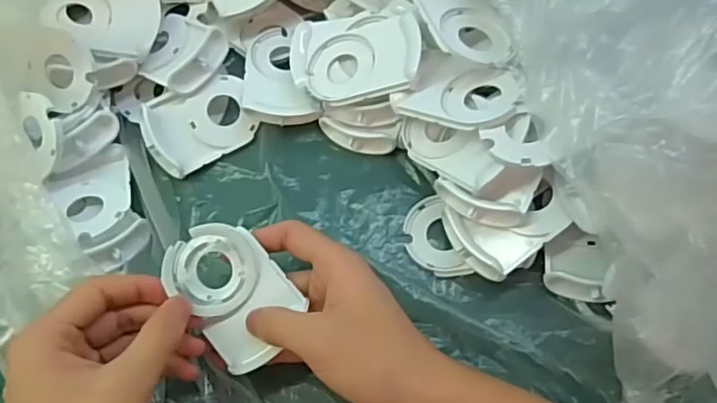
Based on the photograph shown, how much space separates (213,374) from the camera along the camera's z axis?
13.38 inches

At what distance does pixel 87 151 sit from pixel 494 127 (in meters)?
0.27

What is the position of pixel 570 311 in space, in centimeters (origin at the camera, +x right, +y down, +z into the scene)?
(12.9, 6.7, 35.0)

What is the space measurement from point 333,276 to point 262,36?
8.93 inches

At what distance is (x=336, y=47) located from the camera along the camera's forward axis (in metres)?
0.41

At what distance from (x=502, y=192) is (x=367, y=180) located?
98 millimetres

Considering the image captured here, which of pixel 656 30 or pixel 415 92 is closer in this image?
pixel 656 30

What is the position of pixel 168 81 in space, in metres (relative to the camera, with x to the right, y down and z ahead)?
(-0.134, -0.085, 0.405)

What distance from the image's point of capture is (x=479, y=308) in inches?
14.32

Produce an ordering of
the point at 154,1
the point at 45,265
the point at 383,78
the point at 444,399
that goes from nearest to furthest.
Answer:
1. the point at 444,399
2. the point at 45,265
3. the point at 383,78
4. the point at 154,1

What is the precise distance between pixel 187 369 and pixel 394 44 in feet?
0.78

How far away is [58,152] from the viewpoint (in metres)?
0.37

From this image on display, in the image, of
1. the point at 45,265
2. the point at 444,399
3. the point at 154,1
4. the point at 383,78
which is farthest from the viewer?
the point at 154,1

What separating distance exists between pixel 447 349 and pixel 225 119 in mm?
233

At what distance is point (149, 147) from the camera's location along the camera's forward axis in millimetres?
404

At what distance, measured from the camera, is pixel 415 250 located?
1.248 feet

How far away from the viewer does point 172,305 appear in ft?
0.98

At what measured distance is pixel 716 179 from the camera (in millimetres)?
288

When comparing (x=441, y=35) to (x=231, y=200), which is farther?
(x=231, y=200)

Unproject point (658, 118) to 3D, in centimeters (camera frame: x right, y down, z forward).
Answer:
(15.1, -4.2, 28.9)

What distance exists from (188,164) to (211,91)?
0.184 feet

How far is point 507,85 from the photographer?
35.3cm

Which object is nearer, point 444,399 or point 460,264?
point 444,399
